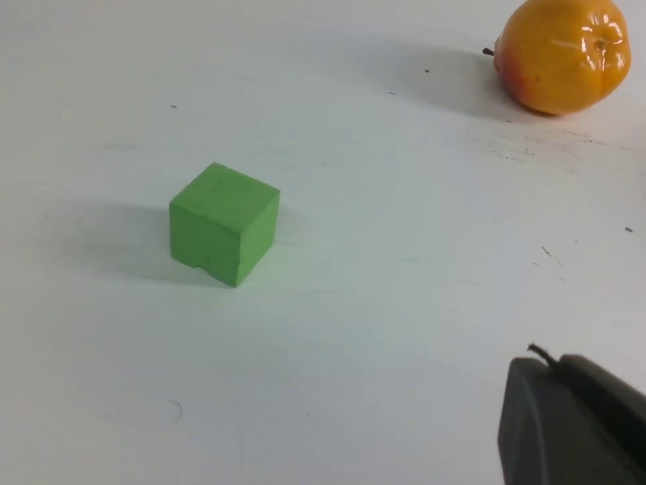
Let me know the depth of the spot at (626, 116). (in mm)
About 442 mm
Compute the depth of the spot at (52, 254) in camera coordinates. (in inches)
About 10.4 in
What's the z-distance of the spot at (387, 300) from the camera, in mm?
About 279 mm
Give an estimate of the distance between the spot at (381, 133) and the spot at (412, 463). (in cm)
About 21.1 cm
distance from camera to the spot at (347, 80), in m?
About 0.411 m
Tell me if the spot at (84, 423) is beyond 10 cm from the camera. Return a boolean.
True
